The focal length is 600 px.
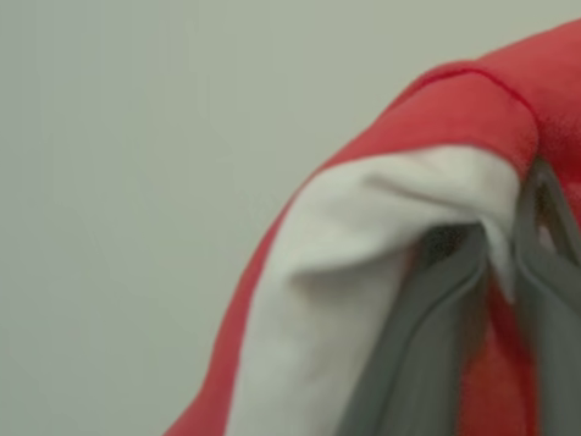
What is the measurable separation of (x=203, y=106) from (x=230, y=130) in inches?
0.75

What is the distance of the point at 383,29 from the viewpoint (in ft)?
1.18

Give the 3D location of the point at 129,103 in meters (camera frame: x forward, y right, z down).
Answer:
(0.359, -0.083, -0.063)

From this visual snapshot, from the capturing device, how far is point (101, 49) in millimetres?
351

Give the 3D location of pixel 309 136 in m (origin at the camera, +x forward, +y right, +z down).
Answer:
(0.372, 0.011, -0.049)

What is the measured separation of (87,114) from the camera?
0.36 m

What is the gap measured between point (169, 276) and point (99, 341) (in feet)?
0.17

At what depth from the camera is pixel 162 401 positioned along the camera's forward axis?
400 mm

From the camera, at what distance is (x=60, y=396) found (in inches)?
15.48

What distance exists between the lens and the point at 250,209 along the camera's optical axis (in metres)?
0.38

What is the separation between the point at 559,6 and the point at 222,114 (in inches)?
8.79

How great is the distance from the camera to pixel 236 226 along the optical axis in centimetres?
37.9

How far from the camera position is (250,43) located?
1.169 ft

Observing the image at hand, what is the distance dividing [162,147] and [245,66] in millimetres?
63

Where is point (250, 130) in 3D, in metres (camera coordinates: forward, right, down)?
(0.368, -0.022, -0.051)

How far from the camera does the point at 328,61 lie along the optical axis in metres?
0.36
